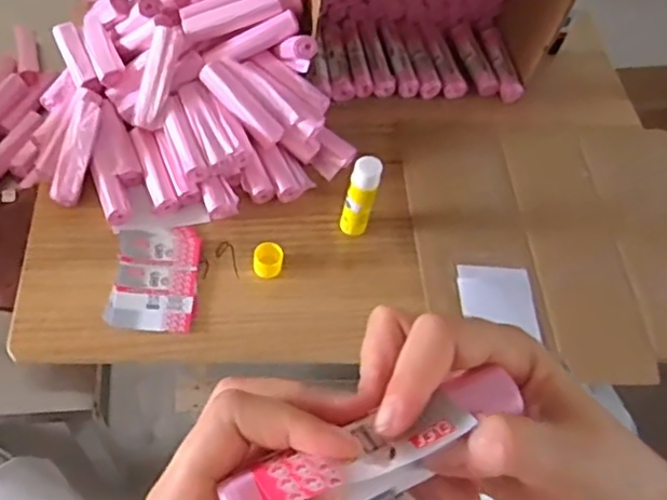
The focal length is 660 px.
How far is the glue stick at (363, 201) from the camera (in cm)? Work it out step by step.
Endpoints: (371, 155), (350, 237)
Real size ≈ 9.2 cm
Size in the image = √((371 - 350)² + (237 - 155)²) = 85 px
Depth = focal length · real size / size in the image = 660 · 9.2 / 85 = 71.4 cm
